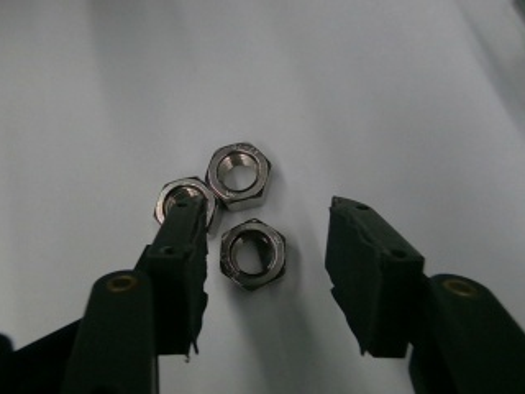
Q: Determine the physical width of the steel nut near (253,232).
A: Approx. 21 millimeters.
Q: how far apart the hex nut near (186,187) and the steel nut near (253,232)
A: Approx. 29 millimeters.
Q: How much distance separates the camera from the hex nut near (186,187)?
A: Approx. 127 millimeters.
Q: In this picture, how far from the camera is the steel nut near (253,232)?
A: Approx. 121 millimeters.
